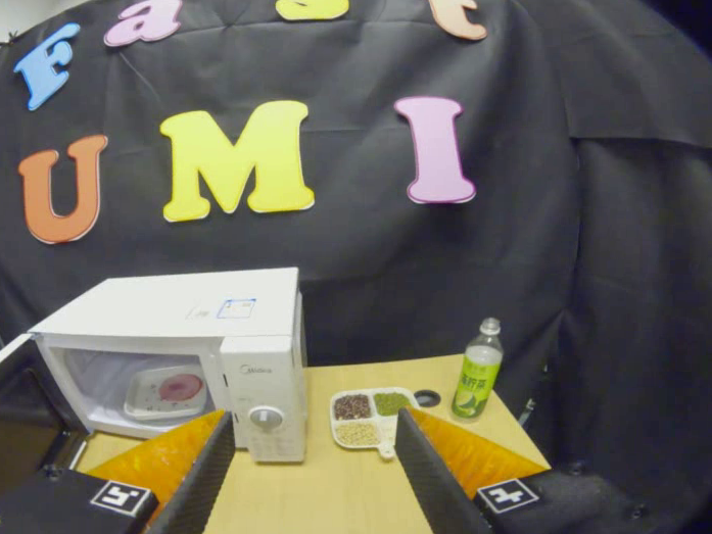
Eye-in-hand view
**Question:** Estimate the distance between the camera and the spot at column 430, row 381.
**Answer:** 63.3 cm

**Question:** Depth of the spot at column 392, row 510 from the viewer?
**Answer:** 32.0 cm

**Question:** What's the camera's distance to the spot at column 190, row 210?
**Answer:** 68.2 cm

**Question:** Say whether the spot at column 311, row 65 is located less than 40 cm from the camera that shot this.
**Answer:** no

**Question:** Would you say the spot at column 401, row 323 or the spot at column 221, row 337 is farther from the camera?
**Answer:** the spot at column 401, row 323

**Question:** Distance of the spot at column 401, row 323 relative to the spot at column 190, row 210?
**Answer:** 61.0 cm

